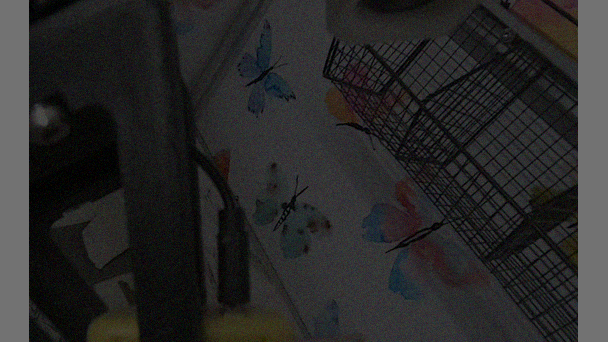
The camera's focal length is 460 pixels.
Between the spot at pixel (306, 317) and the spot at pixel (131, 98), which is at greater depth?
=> the spot at pixel (306, 317)
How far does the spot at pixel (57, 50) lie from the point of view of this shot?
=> 6.2 centimeters
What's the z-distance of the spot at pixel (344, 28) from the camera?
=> 11.7 centimeters
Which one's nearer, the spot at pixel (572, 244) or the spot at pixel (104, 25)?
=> the spot at pixel (104, 25)
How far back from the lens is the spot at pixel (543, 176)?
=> 50.5 centimeters
